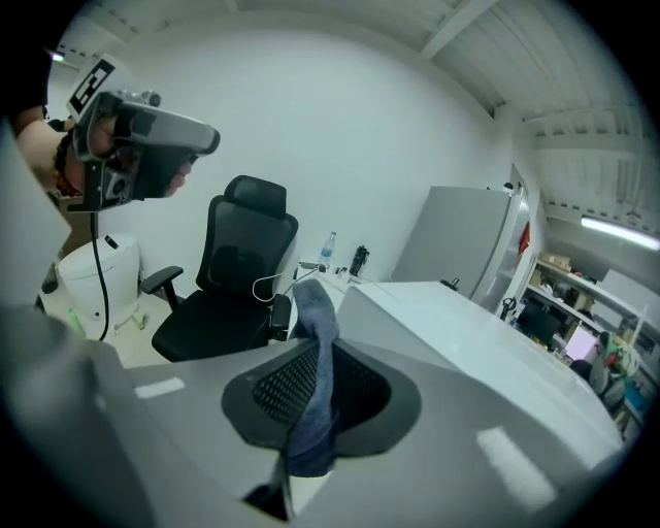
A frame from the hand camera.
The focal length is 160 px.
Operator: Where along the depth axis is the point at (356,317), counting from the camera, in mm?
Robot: 133 millimeters
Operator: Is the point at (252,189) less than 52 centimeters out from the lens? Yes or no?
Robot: No
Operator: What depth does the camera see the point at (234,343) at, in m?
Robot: 0.596 meters
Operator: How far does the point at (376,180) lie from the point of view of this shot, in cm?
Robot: 89.9 centimeters
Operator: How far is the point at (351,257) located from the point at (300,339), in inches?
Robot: 37.8 inches
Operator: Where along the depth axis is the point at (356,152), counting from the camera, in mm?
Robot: 830 millimeters
